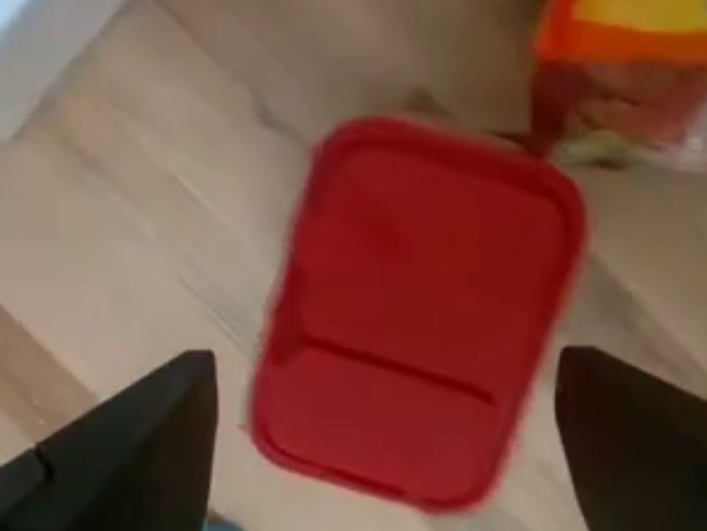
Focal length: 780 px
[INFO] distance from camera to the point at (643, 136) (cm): 17
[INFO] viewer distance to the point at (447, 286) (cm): 13
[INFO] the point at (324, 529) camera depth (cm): 23
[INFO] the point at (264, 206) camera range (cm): 21
